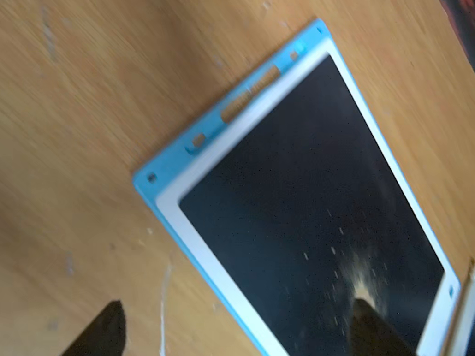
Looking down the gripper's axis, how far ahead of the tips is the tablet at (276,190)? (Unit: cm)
11.0 cm

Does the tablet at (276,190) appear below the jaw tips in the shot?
no

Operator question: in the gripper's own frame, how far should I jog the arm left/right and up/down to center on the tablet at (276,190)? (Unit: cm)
right 3.1 cm, then down 3.5 cm

